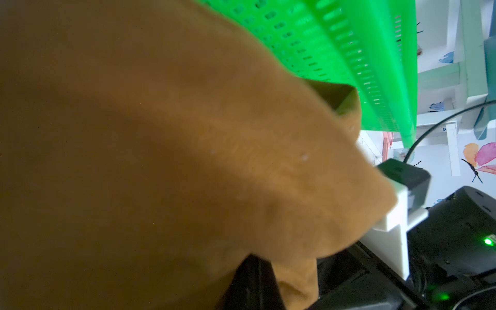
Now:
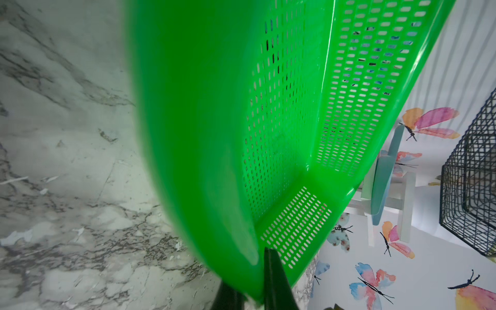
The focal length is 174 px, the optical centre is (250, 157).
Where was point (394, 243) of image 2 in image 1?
[485, 166]
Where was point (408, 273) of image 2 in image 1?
out of view
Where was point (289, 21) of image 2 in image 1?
out of view
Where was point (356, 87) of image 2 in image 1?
out of view
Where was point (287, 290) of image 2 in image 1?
on the gripper
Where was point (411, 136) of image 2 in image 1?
out of view
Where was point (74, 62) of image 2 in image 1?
out of view
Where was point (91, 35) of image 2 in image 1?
out of view
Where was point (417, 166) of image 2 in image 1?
out of view
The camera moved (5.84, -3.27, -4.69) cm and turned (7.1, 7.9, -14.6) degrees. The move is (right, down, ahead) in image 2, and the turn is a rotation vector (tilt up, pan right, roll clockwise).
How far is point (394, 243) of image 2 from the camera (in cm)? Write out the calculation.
Same point in image 1: (485, 166)
Lens distortion: small, but non-square pixels can throw off triangulation
Estimated depth: about 62.7 cm
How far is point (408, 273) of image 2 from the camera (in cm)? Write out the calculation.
Same point in image 1: out of view, so can't triangulate
Estimated depth: about 57.9 cm
